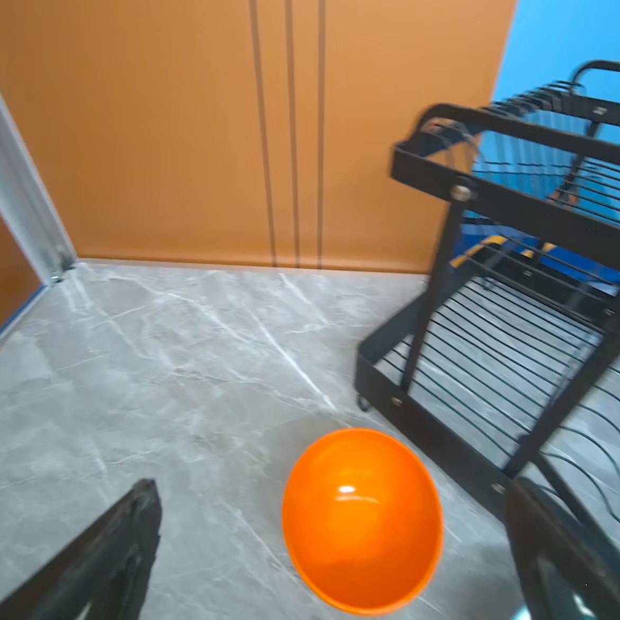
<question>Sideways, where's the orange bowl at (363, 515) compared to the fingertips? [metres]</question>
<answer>right: 0.022 meters</answer>
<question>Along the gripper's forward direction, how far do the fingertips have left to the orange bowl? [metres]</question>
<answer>0.119 meters</answer>
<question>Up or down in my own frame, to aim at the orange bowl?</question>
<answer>down</answer>
